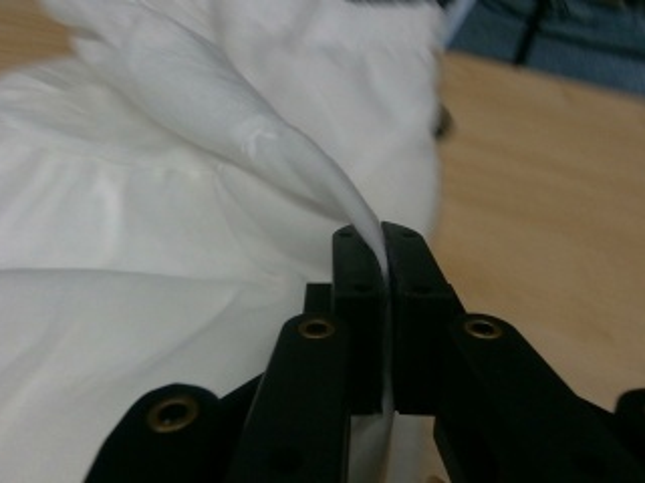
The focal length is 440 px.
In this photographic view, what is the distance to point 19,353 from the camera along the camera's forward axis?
17.0cm

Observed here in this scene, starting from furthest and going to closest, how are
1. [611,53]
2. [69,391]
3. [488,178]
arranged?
[611,53], [488,178], [69,391]

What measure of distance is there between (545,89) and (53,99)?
31.8 cm

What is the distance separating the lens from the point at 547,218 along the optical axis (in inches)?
8.94

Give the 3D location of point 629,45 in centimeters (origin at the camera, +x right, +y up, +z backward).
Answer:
(110.9, 71.0, -155.0)

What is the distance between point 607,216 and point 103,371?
0.251 metres

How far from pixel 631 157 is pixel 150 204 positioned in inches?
10.79

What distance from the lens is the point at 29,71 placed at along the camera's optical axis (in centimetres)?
28.2

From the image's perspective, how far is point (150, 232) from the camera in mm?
207

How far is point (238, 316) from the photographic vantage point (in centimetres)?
18.5

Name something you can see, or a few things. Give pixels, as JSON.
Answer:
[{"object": "cloth", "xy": [236, 141]}]

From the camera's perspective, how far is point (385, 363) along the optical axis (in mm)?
84

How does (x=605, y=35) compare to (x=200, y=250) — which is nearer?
(x=200, y=250)

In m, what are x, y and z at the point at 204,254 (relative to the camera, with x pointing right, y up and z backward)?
(-0.054, -0.006, -0.202)

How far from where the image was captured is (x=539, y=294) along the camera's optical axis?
200 mm

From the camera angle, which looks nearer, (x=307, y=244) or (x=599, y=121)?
(x=307, y=244)

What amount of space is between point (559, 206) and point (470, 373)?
20.3cm

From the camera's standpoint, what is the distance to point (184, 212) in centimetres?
21.3
